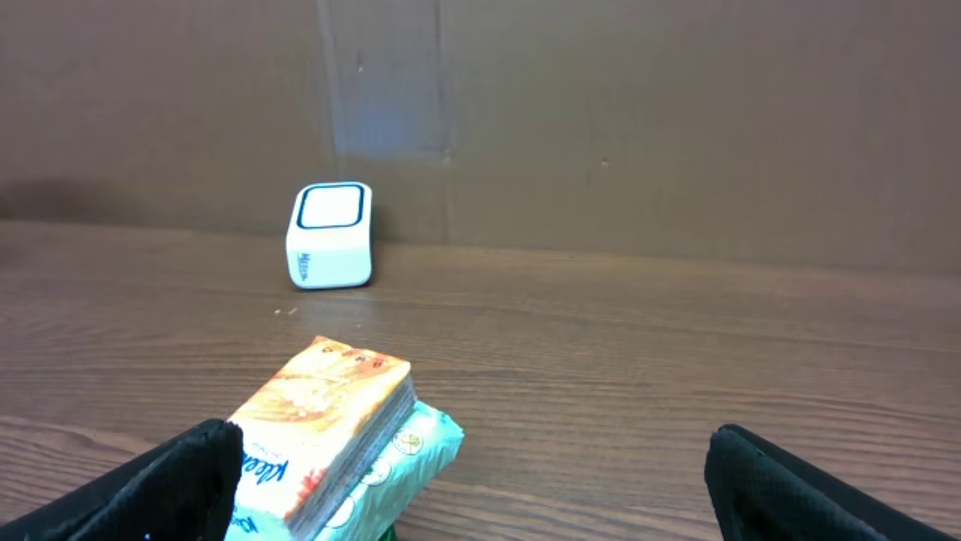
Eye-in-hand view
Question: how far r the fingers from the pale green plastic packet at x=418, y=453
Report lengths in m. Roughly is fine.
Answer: approximately 0.11 m

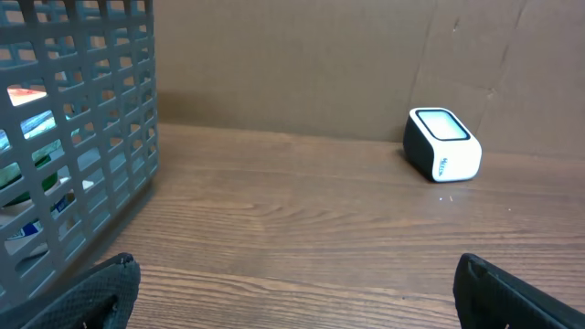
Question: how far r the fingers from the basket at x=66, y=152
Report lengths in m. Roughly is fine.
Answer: approximately 0.23 m

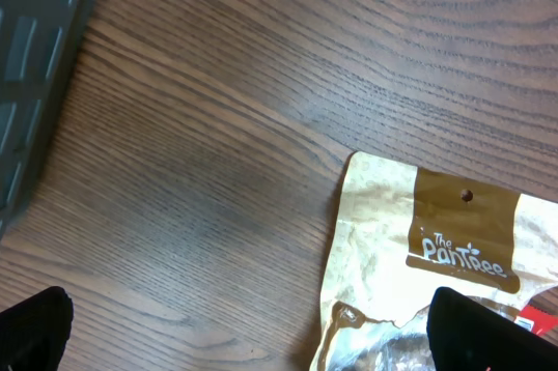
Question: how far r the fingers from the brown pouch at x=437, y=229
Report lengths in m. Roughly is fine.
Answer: approximately 0.16 m

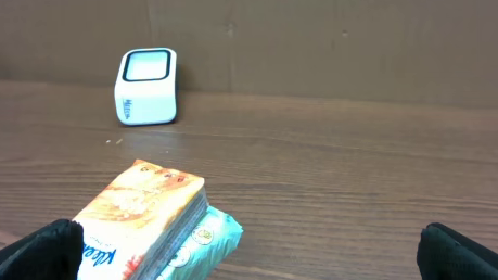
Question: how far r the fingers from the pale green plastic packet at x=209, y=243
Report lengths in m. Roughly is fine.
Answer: approximately 0.11 m

